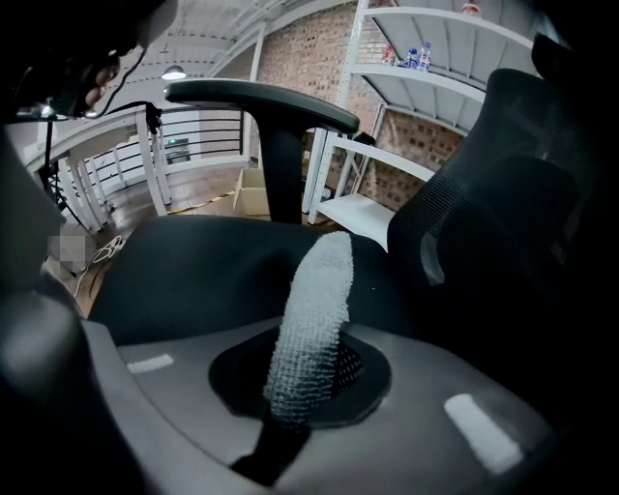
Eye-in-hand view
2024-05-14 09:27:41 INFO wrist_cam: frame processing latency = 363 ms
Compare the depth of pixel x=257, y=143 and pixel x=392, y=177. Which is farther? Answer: Pixel x=257, y=143
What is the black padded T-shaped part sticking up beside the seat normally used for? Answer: It is used to rest a person's arm while they are sitting.
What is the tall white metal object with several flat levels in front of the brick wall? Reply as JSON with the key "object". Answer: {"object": "shelving unit"}
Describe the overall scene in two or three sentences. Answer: The view looks across a dark office chair in an indoor space with a brick wall and white railings. A grey fuzzy, elongated object stands out in the foreground, and white metal shelves holding a few small items are behind the chair. A cardboard box sits on the floor in the background.
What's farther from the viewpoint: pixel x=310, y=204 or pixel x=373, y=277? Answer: Pixel x=310, y=204
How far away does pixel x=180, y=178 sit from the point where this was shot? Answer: Approx. 151.7 cm
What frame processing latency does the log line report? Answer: 363 ms
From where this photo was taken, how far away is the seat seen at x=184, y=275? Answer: Approx. 11.9 cm
